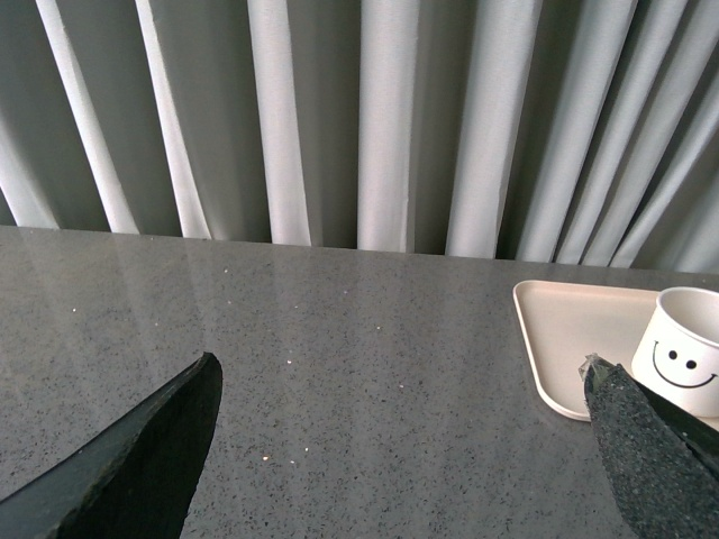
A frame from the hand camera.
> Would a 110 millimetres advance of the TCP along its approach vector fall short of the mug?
Yep.
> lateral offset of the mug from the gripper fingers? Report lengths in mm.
Right 267 millimetres.
